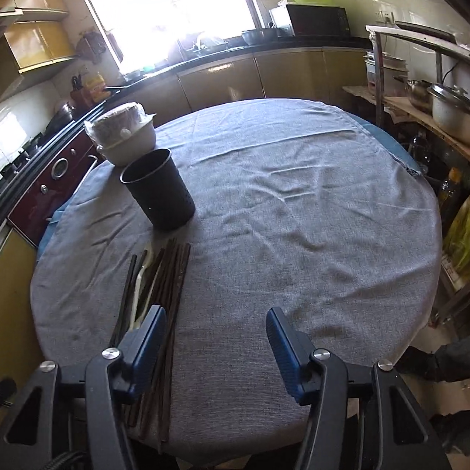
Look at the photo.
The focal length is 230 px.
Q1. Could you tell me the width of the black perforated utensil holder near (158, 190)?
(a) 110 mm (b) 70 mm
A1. (b)

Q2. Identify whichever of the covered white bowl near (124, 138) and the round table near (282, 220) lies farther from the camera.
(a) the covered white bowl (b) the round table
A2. (a)

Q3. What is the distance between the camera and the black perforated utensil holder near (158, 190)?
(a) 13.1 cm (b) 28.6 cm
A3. (b)

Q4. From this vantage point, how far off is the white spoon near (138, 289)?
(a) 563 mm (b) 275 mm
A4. (b)

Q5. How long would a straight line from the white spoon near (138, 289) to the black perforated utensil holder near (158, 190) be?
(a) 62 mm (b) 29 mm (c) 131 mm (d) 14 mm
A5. (c)

